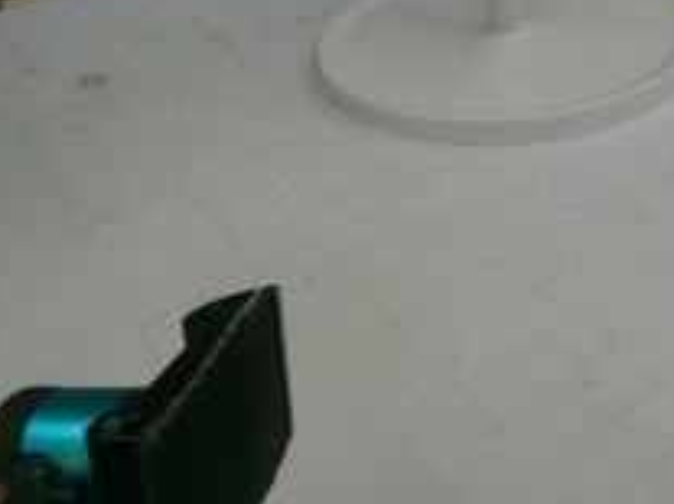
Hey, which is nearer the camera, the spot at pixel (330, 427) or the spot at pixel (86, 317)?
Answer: spot at pixel (330, 427)
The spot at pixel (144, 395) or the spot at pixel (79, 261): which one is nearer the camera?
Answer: spot at pixel (144, 395)
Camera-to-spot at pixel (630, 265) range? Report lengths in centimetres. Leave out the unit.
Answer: 24.1
